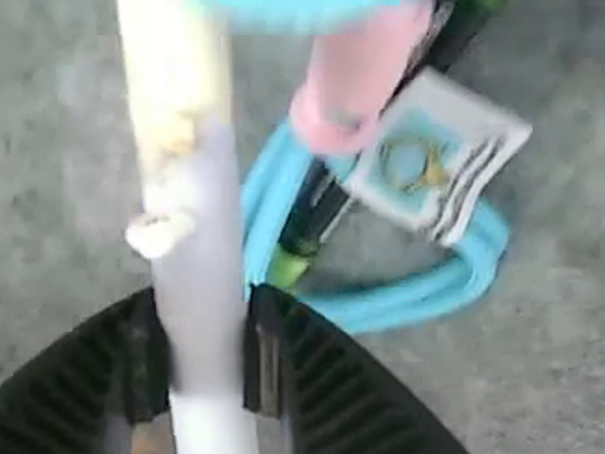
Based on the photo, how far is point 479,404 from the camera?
0.754 feet

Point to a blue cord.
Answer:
(401, 290)

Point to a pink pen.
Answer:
(351, 82)

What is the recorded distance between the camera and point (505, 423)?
23.4cm

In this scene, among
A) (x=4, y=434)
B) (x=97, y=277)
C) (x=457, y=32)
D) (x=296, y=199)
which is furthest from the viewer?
(x=97, y=277)

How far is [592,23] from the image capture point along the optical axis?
0.166 meters

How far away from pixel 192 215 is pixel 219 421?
0.040 metres

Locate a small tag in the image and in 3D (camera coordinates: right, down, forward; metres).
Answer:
[429,154], at (0.027, -0.015, 0.179)

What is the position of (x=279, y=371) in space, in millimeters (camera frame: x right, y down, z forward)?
(-3, 20, 119)

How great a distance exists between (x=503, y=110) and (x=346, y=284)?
5.7 centimetres

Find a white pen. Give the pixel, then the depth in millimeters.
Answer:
[186, 219], 114 millimeters

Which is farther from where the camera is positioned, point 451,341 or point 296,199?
point 451,341

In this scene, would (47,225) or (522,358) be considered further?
(522,358)

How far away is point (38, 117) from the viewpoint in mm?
179

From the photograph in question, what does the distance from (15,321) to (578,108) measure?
14.6 centimetres

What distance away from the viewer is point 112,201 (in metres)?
0.193

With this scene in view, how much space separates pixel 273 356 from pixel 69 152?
0.285 ft

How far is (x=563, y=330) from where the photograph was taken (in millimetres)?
213

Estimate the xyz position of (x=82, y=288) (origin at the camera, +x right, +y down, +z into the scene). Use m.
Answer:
(-0.055, 0.015, 0.210)

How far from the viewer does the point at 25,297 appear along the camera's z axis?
21.2 cm

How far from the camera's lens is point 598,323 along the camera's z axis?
8.32 inches
